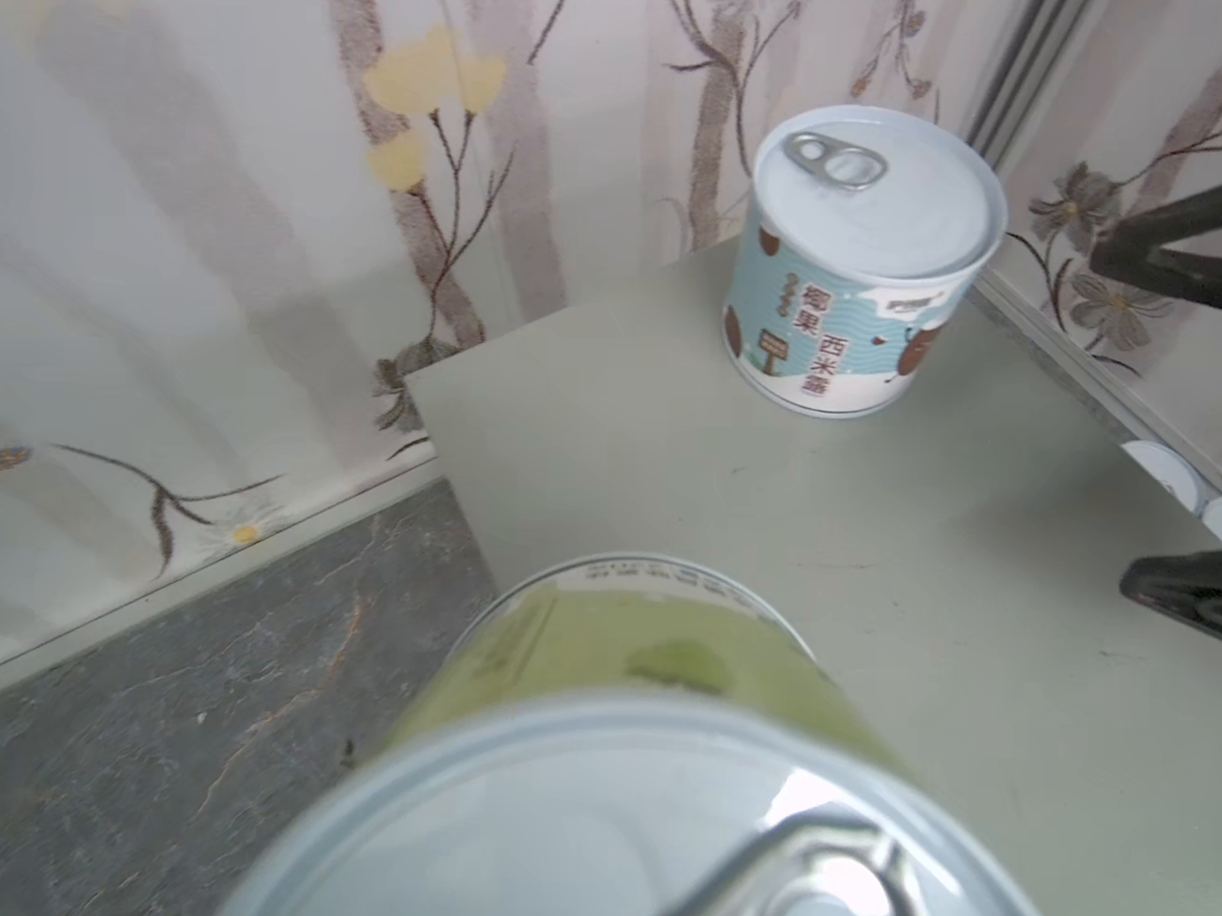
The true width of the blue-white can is 7 centimetres.
